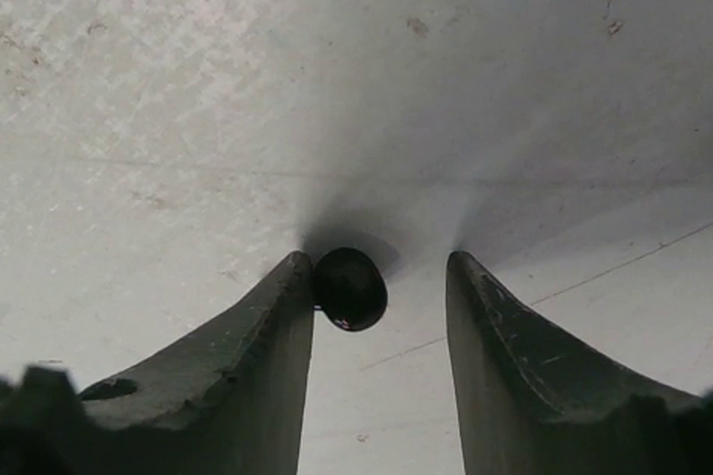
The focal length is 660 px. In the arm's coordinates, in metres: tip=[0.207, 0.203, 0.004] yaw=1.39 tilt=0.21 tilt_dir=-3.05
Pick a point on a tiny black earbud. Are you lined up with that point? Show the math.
Tiny black earbud: at (348, 289)
Spot straight below the gripper: (376, 263)
Error right in the image ≈ -0.005 m
Error up in the image ≈ -0.001 m
Image right, in the arm's axes = (cos(yaw), sin(yaw)) = (cos(1.39), sin(1.39)) = (0.180, 0.984)
Image up, in the arm's axes = (-sin(yaw), cos(yaw)) = (-0.984, 0.180)
Move = error right · image right + error up · image up = -0.005 · (0.180, 0.984) + (-0.001) · (-0.984, 0.180) = (0.000, -0.005) m
New position = tip + move = (0.207, 0.203) + (0.000, -0.005) = (0.207, 0.198) m
Length of the move = √(0.000² + (-0.005)²) = 0.005 m
Lined up (within 0.02 m)? 0.005 < 0.02, so yes
